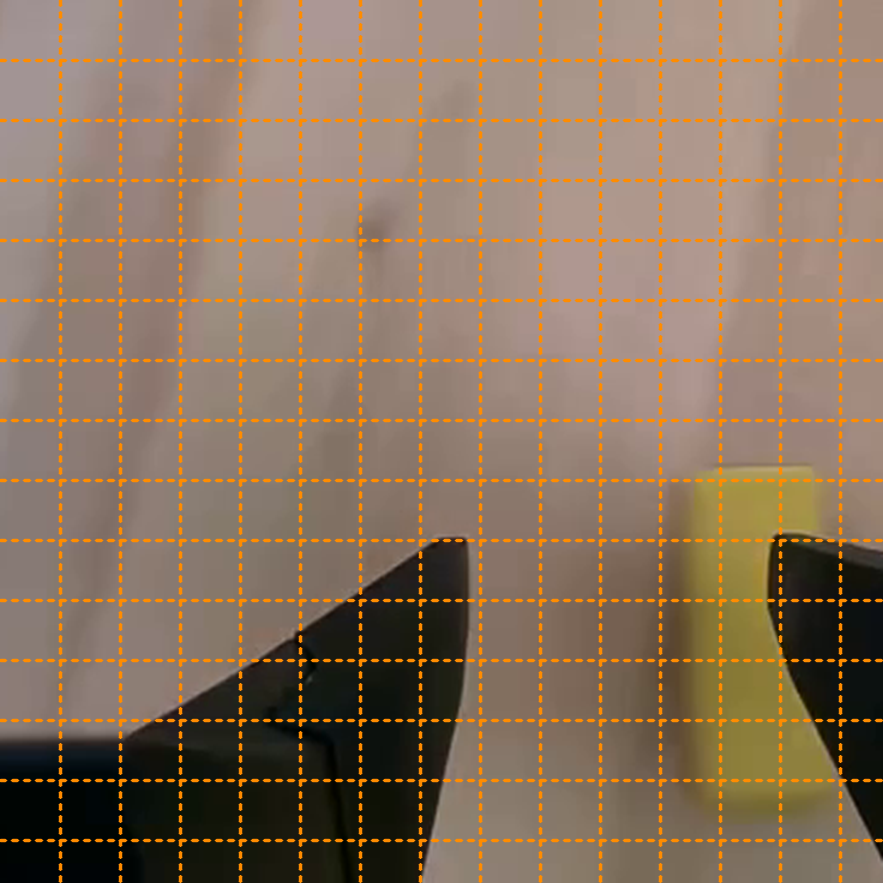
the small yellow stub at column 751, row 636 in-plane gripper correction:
right 2.1 cm / down 1.8 cm
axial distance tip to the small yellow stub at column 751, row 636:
1.0 cm
